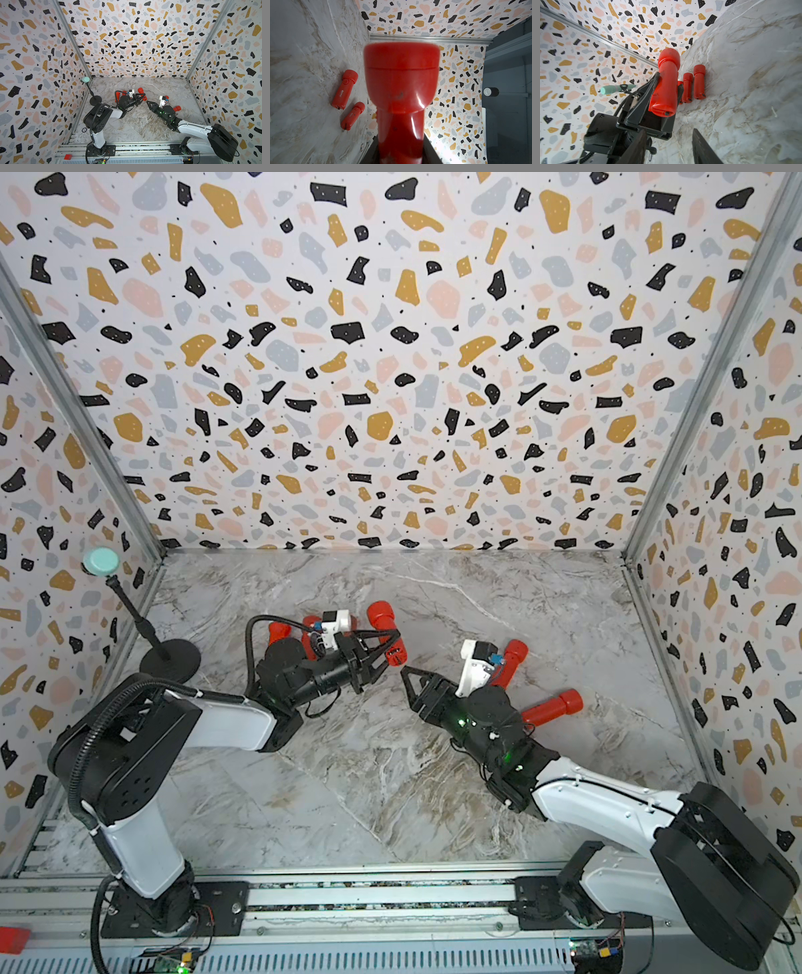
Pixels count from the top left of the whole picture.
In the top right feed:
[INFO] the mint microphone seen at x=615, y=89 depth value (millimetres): 497
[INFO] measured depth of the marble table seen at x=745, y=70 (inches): 9.1
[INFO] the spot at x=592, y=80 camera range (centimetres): 63.7
